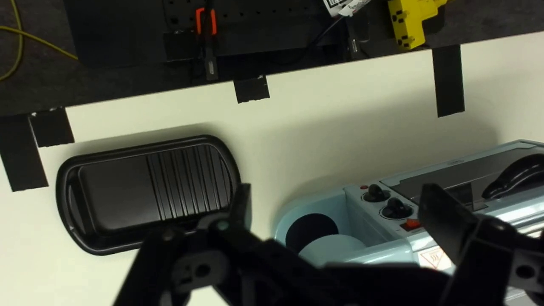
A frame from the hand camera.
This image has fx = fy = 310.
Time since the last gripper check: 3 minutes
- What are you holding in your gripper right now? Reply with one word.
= Nothing
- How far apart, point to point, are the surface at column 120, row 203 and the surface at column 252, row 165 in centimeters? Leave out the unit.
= 21.5
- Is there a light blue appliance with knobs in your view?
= Yes, there is.
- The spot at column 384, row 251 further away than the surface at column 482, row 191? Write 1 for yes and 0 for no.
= 0
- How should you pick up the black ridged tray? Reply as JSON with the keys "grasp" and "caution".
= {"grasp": "pinch the raised rim", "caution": "keep it level while lifting"}
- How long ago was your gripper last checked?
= 3 minutes ago
